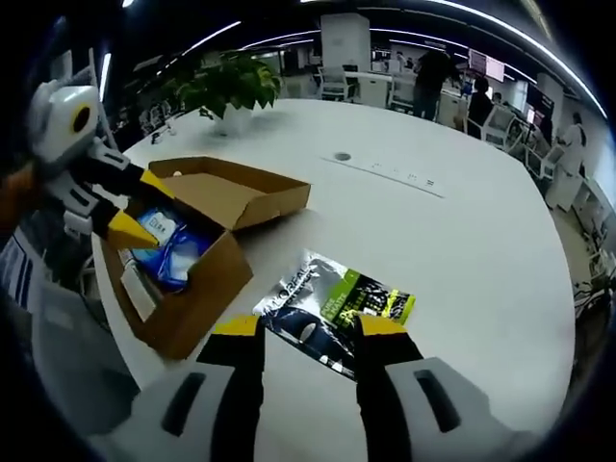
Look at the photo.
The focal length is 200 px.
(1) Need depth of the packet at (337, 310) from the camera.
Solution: 219 mm.
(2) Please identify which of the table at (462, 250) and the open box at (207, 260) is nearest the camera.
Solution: The open box.
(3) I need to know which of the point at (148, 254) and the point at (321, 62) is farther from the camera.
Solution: The point at (321, 62).
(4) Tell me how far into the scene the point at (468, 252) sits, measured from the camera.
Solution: 251 mm.
